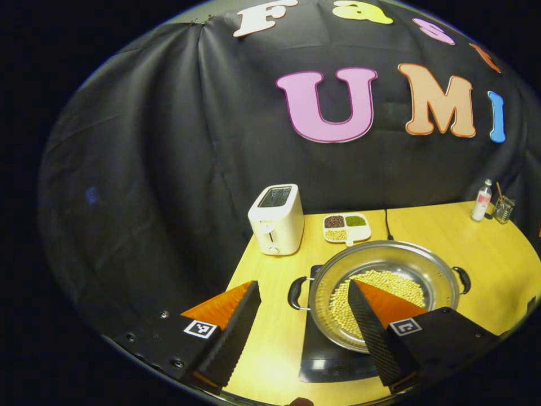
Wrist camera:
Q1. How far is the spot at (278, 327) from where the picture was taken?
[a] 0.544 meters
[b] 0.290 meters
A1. b

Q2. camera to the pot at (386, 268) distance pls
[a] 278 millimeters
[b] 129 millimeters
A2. a

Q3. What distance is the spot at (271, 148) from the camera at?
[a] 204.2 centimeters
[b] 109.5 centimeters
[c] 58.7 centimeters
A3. c

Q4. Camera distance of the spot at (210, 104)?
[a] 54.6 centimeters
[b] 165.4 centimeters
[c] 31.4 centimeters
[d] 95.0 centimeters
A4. a

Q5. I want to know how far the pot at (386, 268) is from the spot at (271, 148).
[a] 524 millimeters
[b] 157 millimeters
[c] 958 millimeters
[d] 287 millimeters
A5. a

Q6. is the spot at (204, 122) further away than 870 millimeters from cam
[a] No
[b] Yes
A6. a

